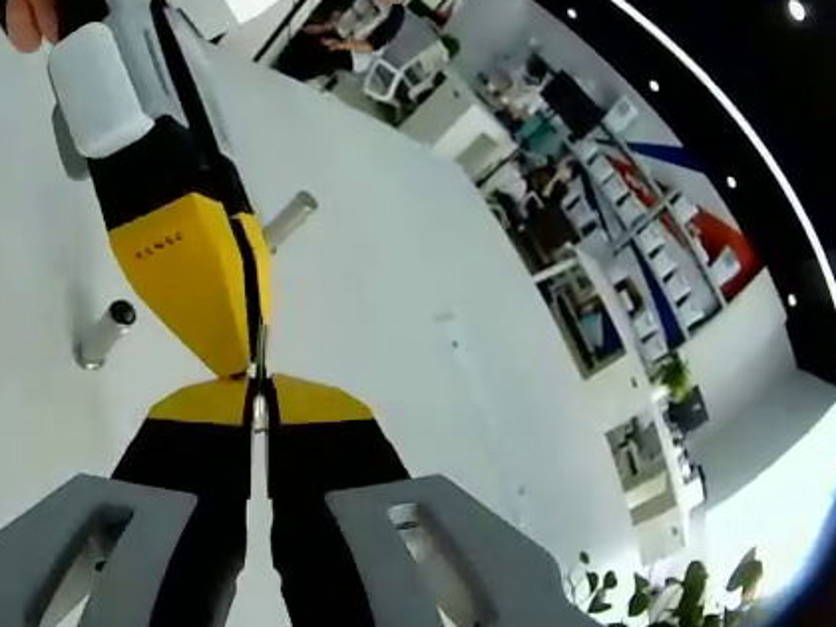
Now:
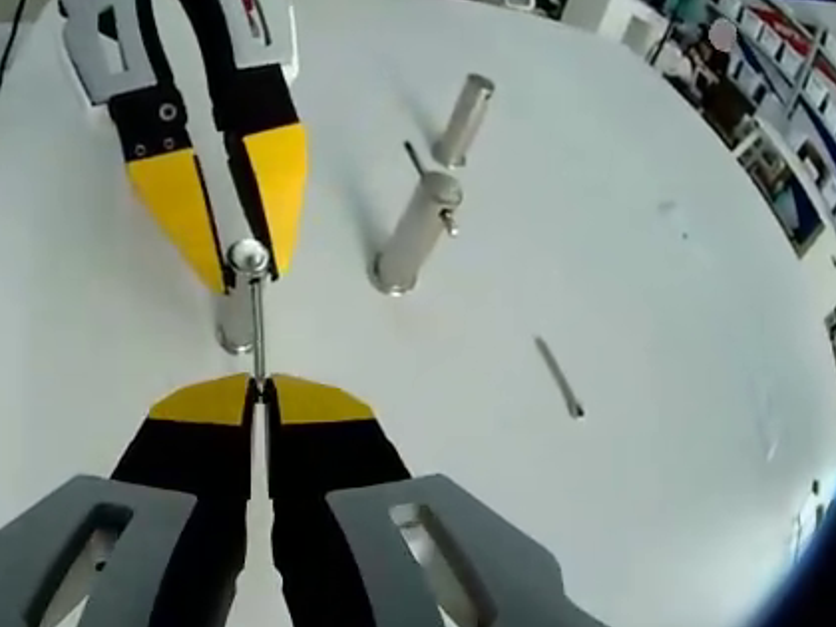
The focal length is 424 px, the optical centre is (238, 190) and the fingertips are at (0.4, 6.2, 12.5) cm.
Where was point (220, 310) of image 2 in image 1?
[84, 330]
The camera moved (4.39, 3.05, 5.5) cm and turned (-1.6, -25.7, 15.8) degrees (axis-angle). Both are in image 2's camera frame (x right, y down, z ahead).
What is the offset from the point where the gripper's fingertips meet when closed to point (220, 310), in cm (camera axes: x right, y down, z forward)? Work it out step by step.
Same point in image 1: (84, 330)
Lens distortion: too large to triangulate
Depth: about 17.9 cm
Right of the camera = (x - centre x) * depth / focal length = (220 - 238) * 17.9 / 424 = -0.8 cm
Down from the camera = (y - centre y) * depth / focal length = (310 - 190) * 17.9 / 424 = 5.1 cm
From the fingertips = (right, down, depth) - fingertips = (-0.8, 5.1, 17.9) - (0.4, 6.2, 12.5) = (-1.2, -1.1, 5.4) cm
Between the fingers? no
